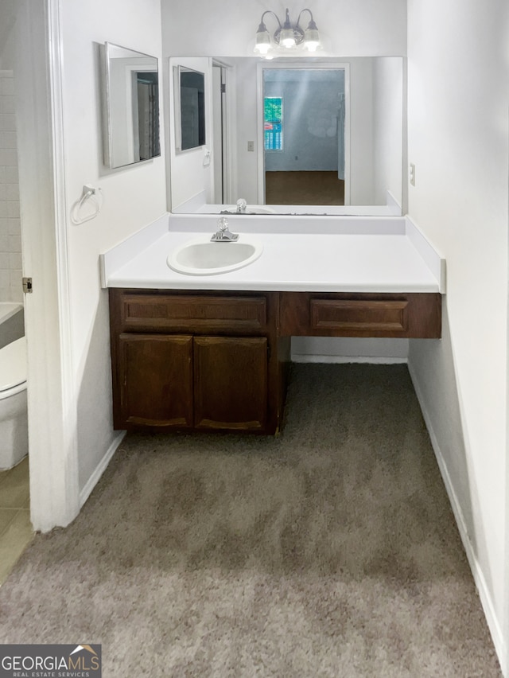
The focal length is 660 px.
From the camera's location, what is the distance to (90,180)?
2346 millimetres

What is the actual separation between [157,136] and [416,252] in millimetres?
1341

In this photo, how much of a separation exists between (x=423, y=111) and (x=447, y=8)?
1.97 ft

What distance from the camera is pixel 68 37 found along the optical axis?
2100 mm

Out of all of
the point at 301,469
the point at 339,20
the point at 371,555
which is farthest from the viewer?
the point at 339,20

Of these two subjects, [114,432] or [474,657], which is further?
[114,432]

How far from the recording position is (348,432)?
9.57ft

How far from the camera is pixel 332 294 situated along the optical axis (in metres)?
2.56

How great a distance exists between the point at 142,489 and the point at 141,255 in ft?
3.47

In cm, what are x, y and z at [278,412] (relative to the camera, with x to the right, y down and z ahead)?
(10, 30, 272)

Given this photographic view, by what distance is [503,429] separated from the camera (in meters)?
1.59

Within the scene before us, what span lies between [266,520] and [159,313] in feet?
3.00

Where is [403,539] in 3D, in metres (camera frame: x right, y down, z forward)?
(0.48, 0.64, 2.11)

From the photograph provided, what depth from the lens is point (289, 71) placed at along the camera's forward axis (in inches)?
131

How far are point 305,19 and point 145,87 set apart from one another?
0.90m

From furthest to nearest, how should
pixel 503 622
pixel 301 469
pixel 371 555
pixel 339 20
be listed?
pixel 339 20 → pixel 301 469 → pixel 371 555 → pixel 503 622

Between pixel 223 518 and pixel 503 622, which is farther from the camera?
pixel 223 518

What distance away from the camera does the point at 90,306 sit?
2400 mm

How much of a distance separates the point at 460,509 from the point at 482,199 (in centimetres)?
101

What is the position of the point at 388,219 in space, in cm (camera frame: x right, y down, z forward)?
(68, -61, 335)

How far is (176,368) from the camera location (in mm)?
2652

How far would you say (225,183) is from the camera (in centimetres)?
348

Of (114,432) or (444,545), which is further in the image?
(114,432)
